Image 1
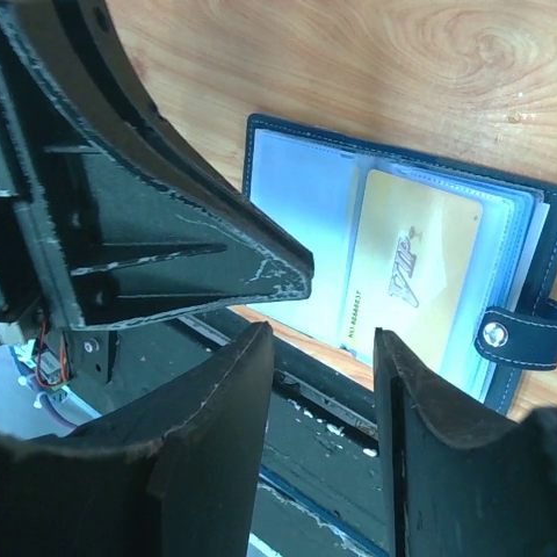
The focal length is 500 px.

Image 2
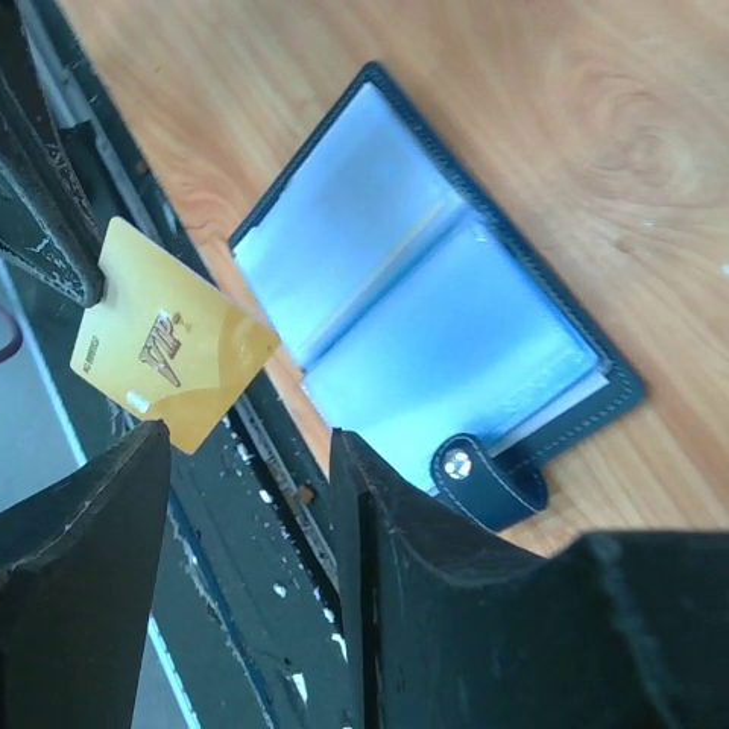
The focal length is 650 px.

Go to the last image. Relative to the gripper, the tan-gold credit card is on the left.
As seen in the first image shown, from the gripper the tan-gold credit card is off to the right.
